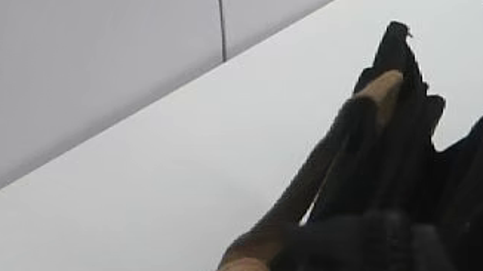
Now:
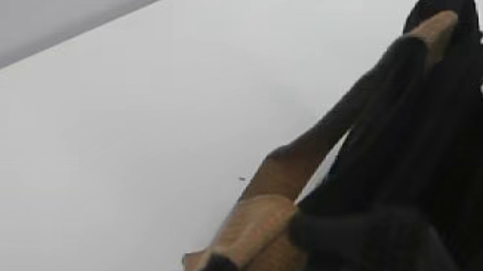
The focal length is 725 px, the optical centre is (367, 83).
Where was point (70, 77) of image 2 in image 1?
[13, 221]
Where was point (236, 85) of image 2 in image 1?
[187, 202]
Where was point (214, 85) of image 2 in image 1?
[164, 206]
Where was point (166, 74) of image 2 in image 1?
[114, 203]
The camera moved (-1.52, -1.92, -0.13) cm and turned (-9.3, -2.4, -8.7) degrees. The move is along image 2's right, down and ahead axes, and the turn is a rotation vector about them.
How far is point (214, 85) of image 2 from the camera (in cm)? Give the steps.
Same point in image 1: (164, 206)
Lens distortion: small
Without the rotation = (164, 206) rotated by (9.3, 2.4, 8.7) degrees = (191, 58)
Parallax in y = 58 - 85 = -27 px
Pixels from centre = 58 - 83 = -25 px
Depth = (focal length * move down - pixels from centre * move ahead) / parallax = (725 * (-1.92) - (-25) * (-0.13)) / (-27) = (-1392 - 3.25) / (-27) = -1395.25 / (-27) = 51.7 cm
